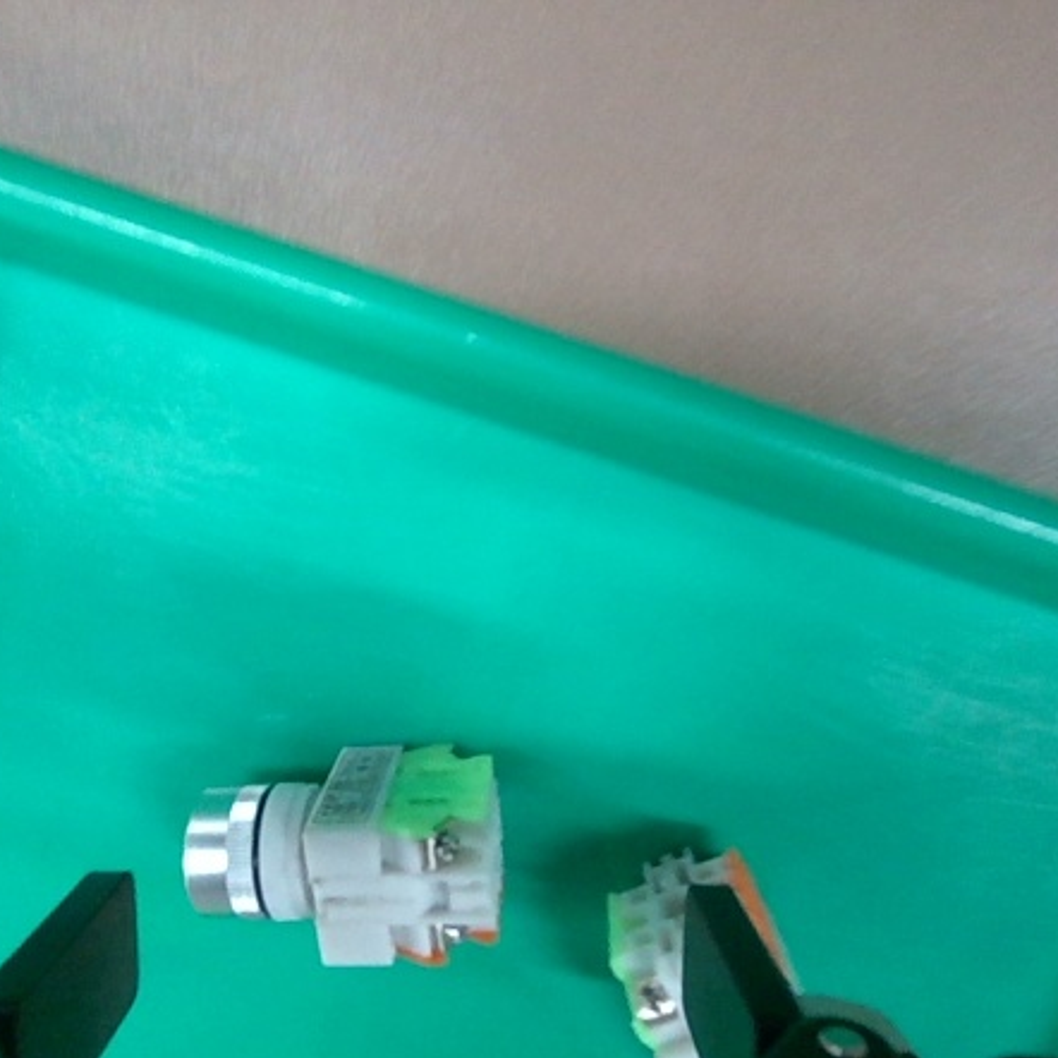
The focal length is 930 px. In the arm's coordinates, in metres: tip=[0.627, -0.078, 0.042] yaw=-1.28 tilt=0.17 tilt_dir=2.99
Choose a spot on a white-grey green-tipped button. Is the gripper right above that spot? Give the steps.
White-grey green-tipped button: at (355, 858)
Spot straight below the gripper: (417, 908)
Gap right in the image ≈ -0.011 m
Gap up in the image ≈ 0.011 m
Image right, in the arm's axes = (cos(yaw), sin(yaw)) = (cos(-1.28), sin(-1.28)) = (0.287, -0.958)
Image up, in the arm's axes = (-sin(yaw), cos(yaw)) = (0.958, 0.287)
Move = gap right * image right + gap up * image up = -0.011 * (0.287, -0.958) + 0.011 * (0.958, 0.287) = (0.007, 0.014) m
Target = tip + move = (0.627, -0.078) + (0.007, 0.014) = (0.634, -0.064) m
Distance to move = sqrt(0.007^2 + 0.014^2) = 0.016 m
Lined up (within 0.02 m)? 0.016 < 0.02, so yes
